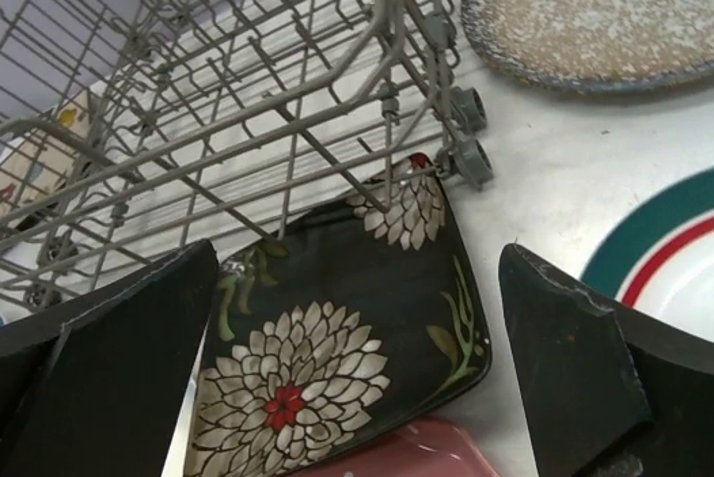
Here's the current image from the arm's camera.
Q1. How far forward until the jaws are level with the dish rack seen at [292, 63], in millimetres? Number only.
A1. 369

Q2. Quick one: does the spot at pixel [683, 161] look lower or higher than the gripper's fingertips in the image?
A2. higher

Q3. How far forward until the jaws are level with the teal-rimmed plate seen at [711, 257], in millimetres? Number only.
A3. 59

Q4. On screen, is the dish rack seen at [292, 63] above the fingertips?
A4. yes

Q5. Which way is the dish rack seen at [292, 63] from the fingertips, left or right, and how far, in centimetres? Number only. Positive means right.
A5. -8.5

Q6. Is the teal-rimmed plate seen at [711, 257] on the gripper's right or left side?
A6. right

